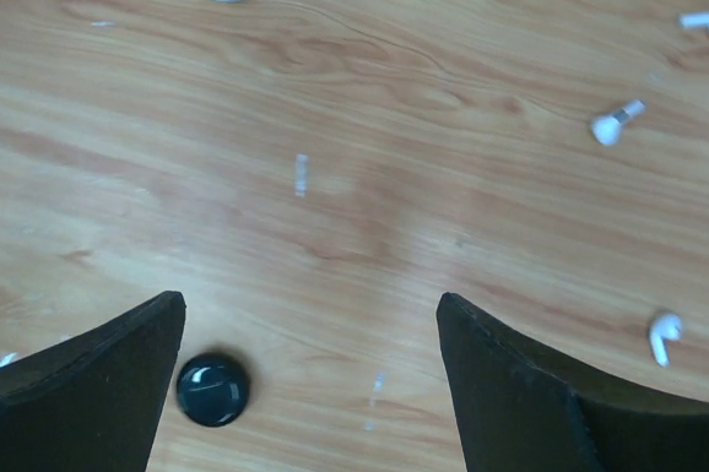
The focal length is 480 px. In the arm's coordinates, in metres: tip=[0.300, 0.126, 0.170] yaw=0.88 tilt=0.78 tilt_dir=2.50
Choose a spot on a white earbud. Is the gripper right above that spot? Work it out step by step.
White earbud: at (667, 325)
Spot straight below the gripper: (331, 253)
Error right in the image ≈ 0.210 m
Error up in the image ≈ -0.043 m
Image right, in the arm's axes = (cos(yaw), sin(yaw)) = (cos(0.88), sin(0.88)) = (0.637, 0.771)
Image up, in the arm's axes = (-sin(yaw), cos(yaw)) = (-0.771, 0.637)
Move = error right × image right + error up × image up = 0.210 × (0.637, 0.771) + (-0.043) × (-0.771, 0.637) = (0.167, 0.135) m
Goal = tip + move = (0.300, 0.126) + (0.167, 0.135) = (0.467, 0.261) m
Length of the move = √(0.167² + 0.135²) = 0.215 m
Lined up (within 0.02 m)? 0.215 ≥ 0.02, so no
